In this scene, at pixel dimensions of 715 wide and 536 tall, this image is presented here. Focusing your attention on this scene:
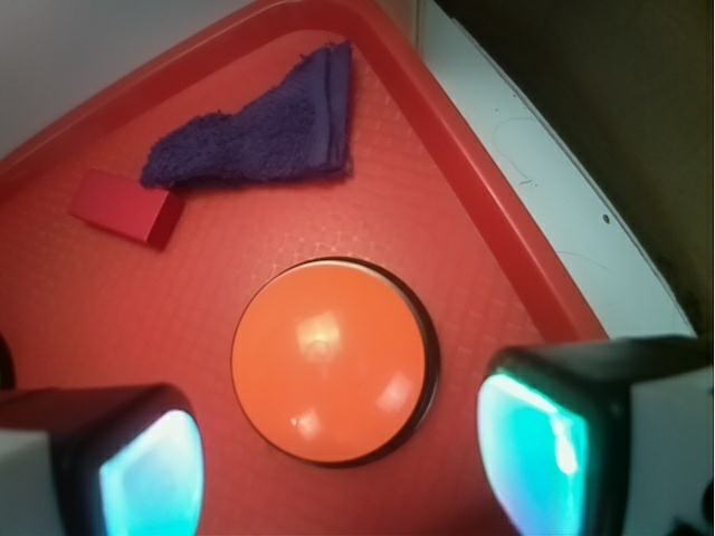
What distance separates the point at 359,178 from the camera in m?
0.18

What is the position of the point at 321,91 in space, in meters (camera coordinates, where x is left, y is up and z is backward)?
(0.009, 0.088, -0.176)

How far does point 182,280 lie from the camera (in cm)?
18.4

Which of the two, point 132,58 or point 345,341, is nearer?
point 345,341

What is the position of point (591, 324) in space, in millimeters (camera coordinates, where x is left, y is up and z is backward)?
(-97, -20, -137)

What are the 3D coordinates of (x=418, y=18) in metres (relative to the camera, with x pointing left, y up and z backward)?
(-0.042, 0.136, -0.189)

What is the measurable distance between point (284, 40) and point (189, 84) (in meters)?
0.06

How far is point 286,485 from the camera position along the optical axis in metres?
0.15

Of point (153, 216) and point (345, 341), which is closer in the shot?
point (345, 341)

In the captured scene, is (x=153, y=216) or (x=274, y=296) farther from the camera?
(x=153, y=216)

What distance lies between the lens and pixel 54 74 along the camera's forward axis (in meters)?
0.20

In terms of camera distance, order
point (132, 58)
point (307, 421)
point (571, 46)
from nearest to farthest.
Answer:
1. point (307, 421)
2. point (571, 46)
3. point (132, 58)

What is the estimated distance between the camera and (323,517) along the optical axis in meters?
0.15

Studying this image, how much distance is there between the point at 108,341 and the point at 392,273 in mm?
147

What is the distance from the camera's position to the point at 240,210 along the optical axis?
188mm

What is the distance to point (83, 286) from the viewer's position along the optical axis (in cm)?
19.4

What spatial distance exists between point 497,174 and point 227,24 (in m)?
0.18

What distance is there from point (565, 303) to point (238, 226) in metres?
0.15

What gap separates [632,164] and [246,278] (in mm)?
187

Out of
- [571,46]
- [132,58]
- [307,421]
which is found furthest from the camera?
[132,58]

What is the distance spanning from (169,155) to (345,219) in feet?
0.31

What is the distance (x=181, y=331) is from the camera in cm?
17.8

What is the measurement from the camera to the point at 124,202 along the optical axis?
18.5 cm
